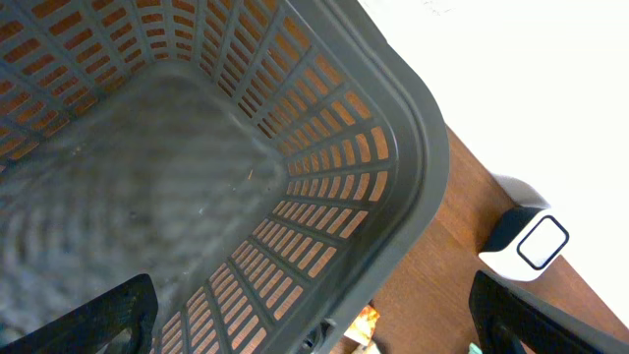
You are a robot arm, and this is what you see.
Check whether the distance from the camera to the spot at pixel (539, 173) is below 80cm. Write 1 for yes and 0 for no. 1
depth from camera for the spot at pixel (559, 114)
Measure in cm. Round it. 43cm.
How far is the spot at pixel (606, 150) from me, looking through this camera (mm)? 431mm.
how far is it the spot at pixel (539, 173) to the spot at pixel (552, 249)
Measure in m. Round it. 0.13m.
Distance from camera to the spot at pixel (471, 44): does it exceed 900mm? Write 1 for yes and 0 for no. 0
